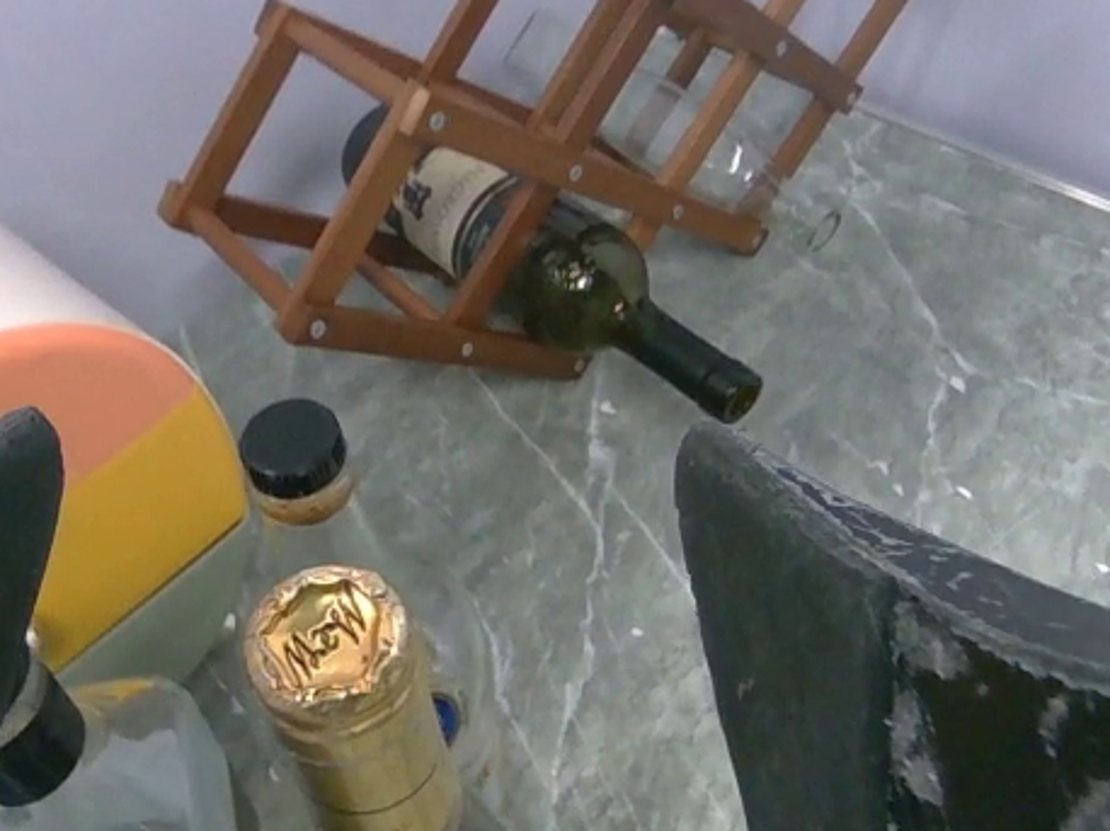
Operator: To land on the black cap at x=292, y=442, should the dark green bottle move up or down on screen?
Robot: down
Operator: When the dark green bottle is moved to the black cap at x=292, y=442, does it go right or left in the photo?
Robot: left
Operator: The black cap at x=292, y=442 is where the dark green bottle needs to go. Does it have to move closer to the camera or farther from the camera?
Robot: closer
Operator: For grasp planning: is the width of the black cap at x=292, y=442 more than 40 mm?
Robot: no
